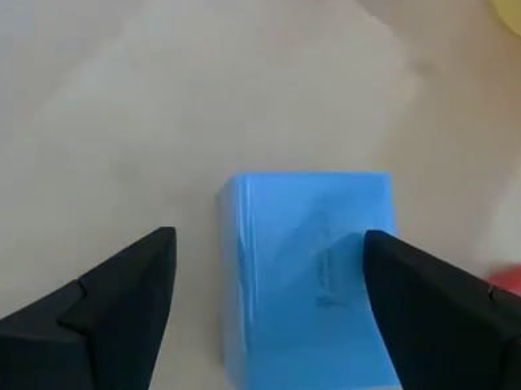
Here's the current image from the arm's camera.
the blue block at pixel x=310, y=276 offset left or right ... Right by 1.0 centimeters.
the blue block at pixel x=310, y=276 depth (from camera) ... 10.3 centimeters.
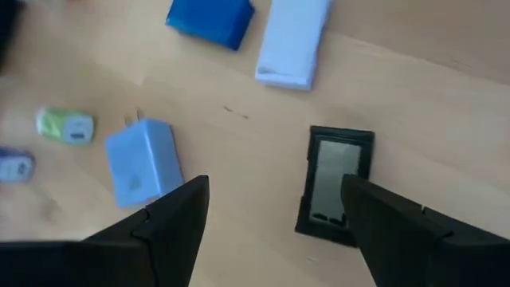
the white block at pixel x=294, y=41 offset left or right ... Right by 1.4 centimeters.
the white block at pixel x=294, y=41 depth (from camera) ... 15.7 centimeters.
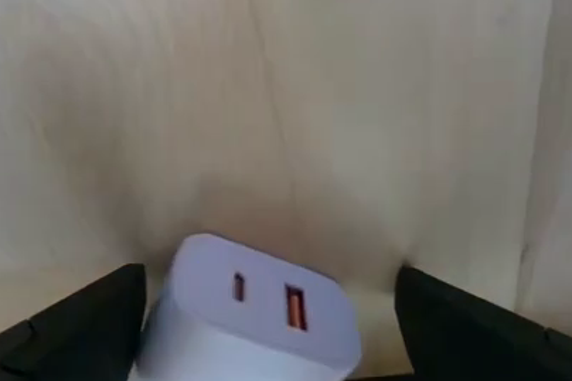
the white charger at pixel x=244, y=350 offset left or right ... Left by 0.7 centimeters.
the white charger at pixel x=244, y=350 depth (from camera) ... 8.7 centimeters.
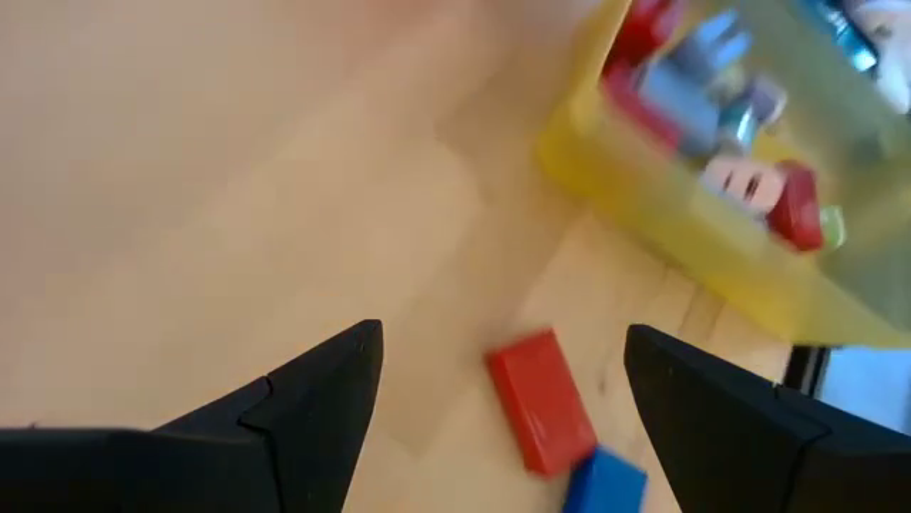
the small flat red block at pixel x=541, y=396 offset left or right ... Right by 2.8 centimeters.
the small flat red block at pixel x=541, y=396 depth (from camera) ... 21.8 centimeters.
